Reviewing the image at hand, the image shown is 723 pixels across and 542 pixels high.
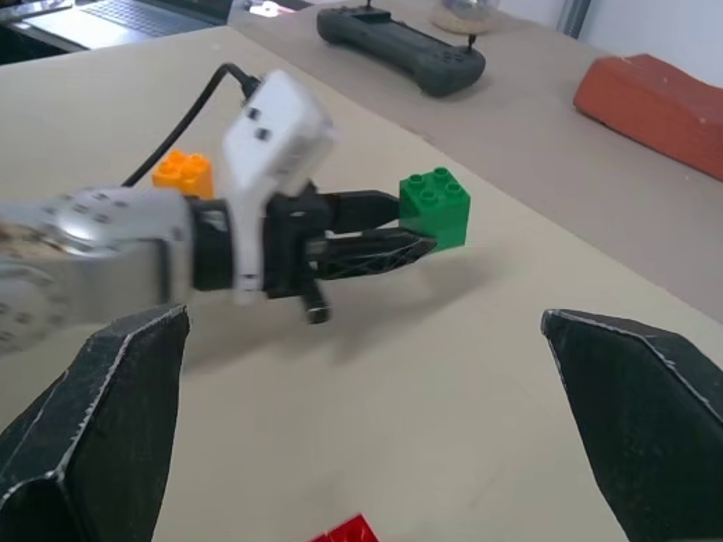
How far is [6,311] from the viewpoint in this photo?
19.9 centimetres

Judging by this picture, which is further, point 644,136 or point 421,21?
point 421,21

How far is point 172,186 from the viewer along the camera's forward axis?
0.349m

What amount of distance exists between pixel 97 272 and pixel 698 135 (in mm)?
517

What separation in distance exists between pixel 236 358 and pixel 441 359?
112mm

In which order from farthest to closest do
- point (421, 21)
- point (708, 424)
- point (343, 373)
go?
point (421, 21) > point (343, 373) > point (708, 424)

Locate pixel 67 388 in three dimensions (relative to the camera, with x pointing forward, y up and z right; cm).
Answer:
(6.5, -1.4, -3.6)

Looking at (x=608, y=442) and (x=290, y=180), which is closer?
(x=608, y=442)

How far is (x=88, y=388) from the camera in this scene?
0.065 metres

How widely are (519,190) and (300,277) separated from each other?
0.801ft

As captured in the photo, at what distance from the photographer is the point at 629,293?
1.199ft

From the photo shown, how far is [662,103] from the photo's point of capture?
524 mm

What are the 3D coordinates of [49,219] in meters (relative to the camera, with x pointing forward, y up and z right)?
(0.214, 0.021, -0.126)

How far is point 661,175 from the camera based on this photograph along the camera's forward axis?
0.502 meters

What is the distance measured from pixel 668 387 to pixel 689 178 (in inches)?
20.01

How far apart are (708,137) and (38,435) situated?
22.74 inches

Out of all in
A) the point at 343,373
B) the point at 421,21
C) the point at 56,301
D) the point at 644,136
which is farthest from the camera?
the point at 421,21

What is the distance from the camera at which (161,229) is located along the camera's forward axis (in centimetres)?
23.3

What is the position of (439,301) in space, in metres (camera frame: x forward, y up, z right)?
(0.340, -0.018, 0.047)

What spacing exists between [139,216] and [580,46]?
27.41 inches

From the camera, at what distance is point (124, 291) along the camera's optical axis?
0.228 m

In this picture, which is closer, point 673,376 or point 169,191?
point 673,376

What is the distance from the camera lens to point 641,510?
78 millimetres
